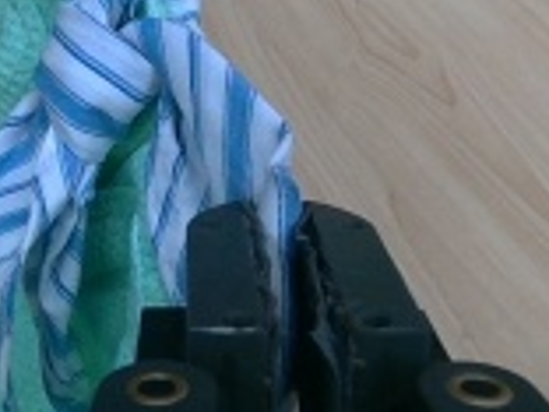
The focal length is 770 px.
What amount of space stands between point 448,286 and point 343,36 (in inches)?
4.32

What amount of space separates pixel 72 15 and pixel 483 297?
211mm

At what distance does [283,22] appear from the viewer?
0.311 meters

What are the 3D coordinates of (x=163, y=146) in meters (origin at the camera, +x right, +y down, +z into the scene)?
(-0.015, -0.008, 0.101)

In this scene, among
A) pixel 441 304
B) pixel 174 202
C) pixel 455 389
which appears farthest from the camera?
pixel 441 304

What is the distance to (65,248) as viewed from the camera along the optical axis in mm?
105

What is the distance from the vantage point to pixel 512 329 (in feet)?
0.900

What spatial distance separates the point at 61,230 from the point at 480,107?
242 mm

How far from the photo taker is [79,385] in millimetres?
115

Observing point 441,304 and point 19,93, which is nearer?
point 19,93

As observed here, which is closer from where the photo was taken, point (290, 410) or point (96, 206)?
point (290, 410)

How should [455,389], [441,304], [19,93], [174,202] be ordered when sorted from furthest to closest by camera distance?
[441,304] > [19,93] > [174,202] > [455,389]

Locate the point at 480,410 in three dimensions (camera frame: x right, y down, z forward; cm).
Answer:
(1.8, 1.8, 6.9)

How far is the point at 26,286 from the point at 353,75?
22.5cm

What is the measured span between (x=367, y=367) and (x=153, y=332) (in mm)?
23

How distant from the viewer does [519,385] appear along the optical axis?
0.073 meters

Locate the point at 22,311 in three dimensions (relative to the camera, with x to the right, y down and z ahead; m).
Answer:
(-0.035, 0.015, 0.102)

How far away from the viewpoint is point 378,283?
84 mm

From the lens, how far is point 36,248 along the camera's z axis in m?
0.100

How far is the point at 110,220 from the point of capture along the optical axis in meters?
0.110

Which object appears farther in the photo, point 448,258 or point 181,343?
point 448,258

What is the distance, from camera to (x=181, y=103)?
0.097 m
